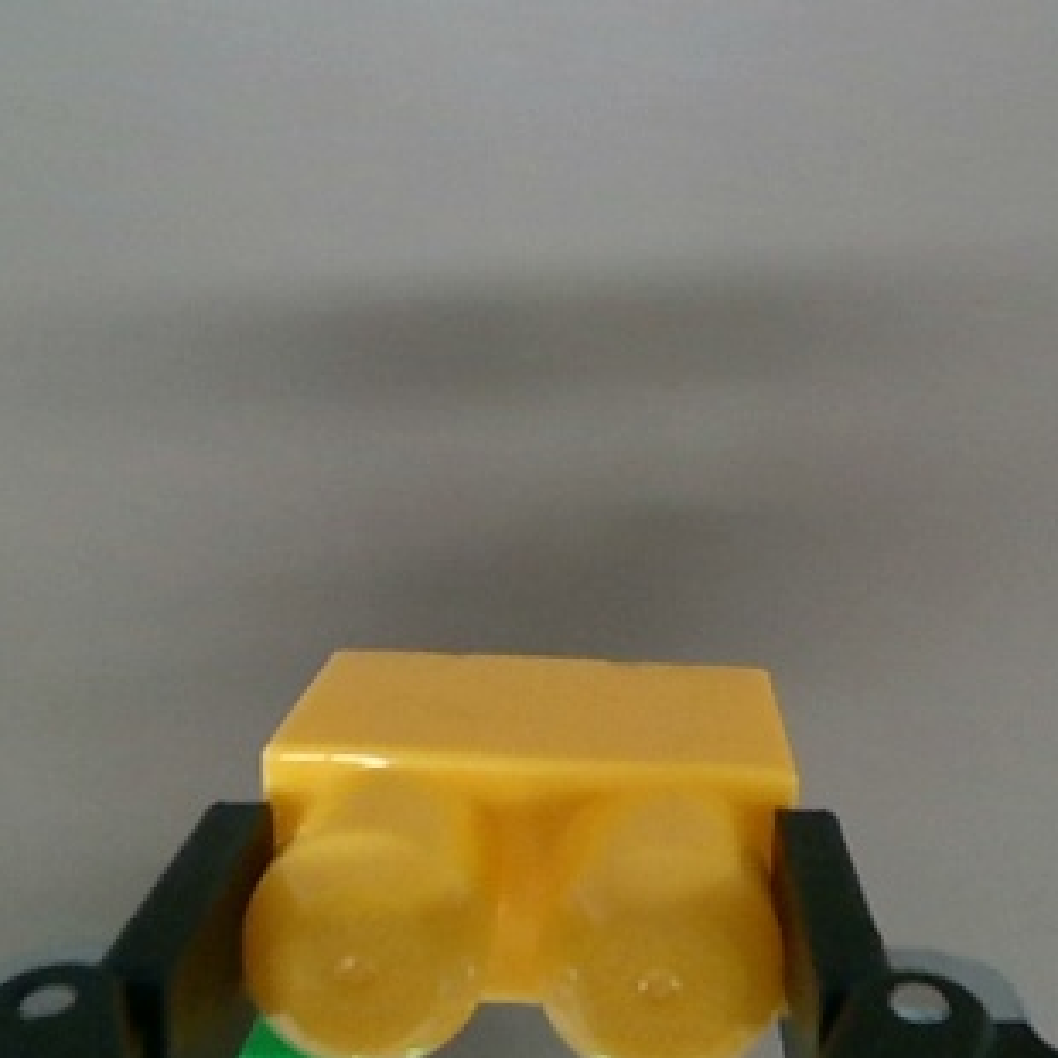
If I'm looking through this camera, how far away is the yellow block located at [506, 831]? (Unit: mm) 151 mm
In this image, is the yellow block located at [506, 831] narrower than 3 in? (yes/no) Yes
